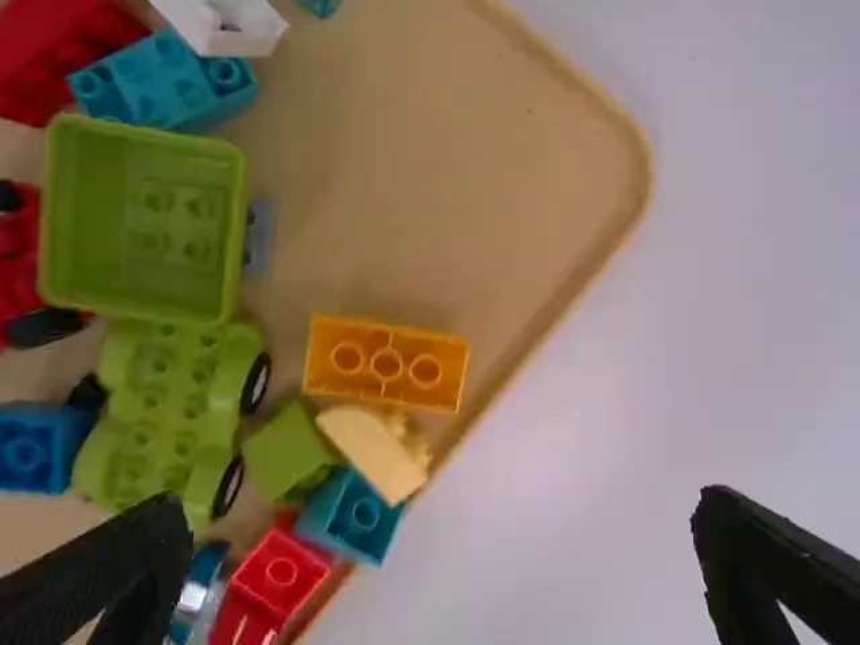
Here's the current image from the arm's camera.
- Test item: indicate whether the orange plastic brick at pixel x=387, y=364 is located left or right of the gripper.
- Left
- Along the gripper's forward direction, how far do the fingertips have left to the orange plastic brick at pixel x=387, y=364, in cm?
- 11.9 cm
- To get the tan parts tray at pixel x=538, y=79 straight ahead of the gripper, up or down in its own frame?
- Up
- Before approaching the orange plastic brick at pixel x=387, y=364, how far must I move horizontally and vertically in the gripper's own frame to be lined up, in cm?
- 2.3 cm left, 3.7 cm down
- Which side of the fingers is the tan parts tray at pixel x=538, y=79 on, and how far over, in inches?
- 1.6 in right
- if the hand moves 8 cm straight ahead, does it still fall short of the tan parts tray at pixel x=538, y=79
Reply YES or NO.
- YES
